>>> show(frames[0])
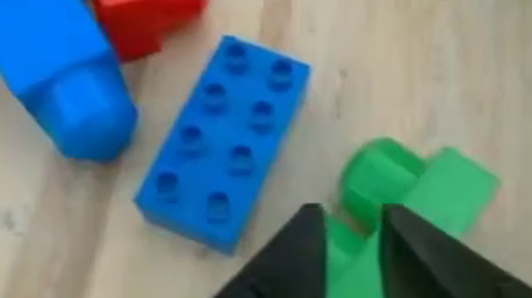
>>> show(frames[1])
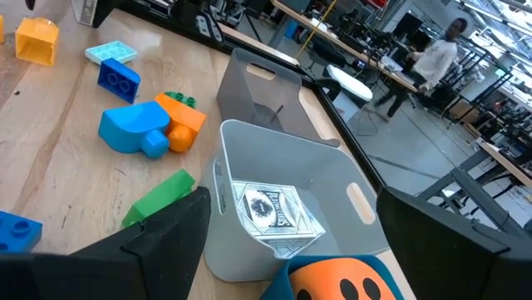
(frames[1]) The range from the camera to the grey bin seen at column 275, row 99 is 50.2 centimetres.
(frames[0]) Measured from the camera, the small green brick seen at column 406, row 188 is 15.6 centimetres away.
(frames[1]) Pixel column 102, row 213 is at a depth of 22.5 centimetres.
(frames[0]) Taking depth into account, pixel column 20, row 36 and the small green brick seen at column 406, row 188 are 12.3 centimetres apart.
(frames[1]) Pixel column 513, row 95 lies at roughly 377.1 centimetres from the camera.
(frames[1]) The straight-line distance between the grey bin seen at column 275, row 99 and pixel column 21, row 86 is 35.2 centimetres.
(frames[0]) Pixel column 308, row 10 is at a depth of 21.7 centimetres.
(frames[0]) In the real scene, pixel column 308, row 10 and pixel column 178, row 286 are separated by 11.2 centimetres, point to point.
